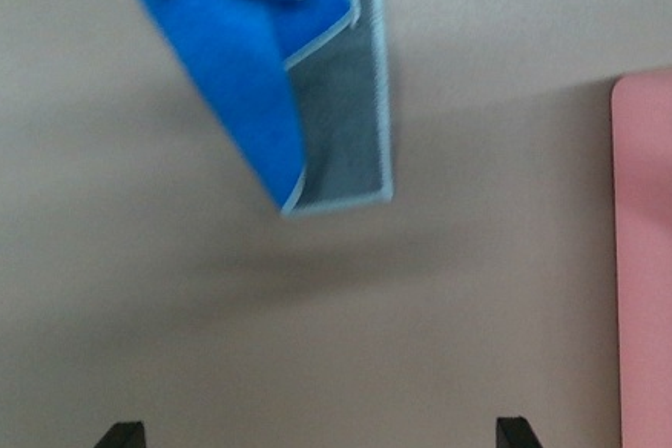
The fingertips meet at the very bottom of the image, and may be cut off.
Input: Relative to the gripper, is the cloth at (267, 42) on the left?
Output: Yes.
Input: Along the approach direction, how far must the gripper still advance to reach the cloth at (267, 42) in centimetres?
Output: Still 15.2 cm.
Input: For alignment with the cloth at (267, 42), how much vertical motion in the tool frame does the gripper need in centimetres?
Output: Just 12.8 cm up.
